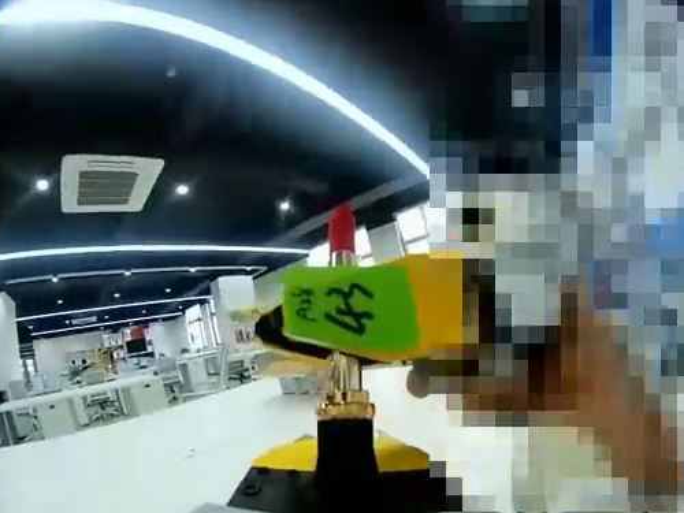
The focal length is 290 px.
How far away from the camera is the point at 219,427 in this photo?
62.8cm

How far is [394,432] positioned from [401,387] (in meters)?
0.279

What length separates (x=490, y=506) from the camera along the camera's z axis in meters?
0.179

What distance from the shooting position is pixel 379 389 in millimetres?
754

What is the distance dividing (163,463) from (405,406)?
55.9cm

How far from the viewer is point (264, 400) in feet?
2.858

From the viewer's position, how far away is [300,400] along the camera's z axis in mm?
800

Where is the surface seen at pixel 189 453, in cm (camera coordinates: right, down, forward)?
(-34.3, 41.7, 45.7)

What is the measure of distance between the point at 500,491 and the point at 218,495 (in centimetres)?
39.2

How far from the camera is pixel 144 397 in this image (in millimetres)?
2409

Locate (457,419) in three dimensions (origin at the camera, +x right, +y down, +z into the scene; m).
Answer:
(0.209, 0.284, 0.425)

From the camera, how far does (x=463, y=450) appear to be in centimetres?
31.6

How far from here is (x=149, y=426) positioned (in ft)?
2.245

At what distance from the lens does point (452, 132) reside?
3.423 metres

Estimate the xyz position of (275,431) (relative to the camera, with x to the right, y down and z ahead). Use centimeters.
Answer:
(-15.6, 39.6, 56.0)

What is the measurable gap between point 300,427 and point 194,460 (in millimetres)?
256
